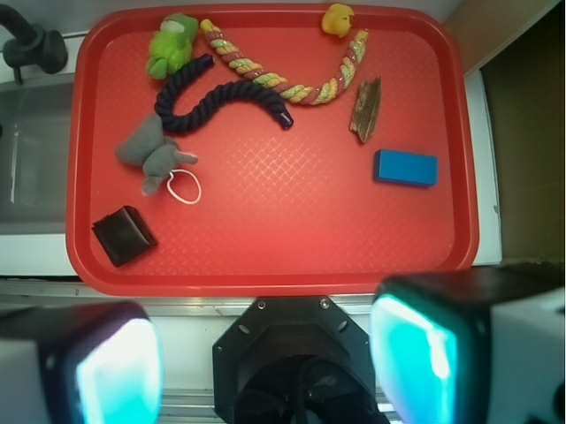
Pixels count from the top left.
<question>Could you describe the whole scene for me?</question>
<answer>A red tray holds a mix of small items: a green plush toy, a grey plush toy with a white loop, a yellow duck-like toy, two twisted ropes, a brown piece of wood or bark, a blue block and a dark, boxy object. Part of a grey sink with a dark faucet shows on the left, and a brown panel is on the right. Dark gripper parts with glowing pale cyan areas appear along the bottom.</answer>
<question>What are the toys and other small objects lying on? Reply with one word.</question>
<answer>Tray</answer>
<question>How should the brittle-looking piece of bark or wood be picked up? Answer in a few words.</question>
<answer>Gently, with a light grip.</answer>
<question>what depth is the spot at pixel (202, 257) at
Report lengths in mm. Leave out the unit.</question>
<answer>287</answer>
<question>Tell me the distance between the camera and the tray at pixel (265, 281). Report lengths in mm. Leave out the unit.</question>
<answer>281</answer>
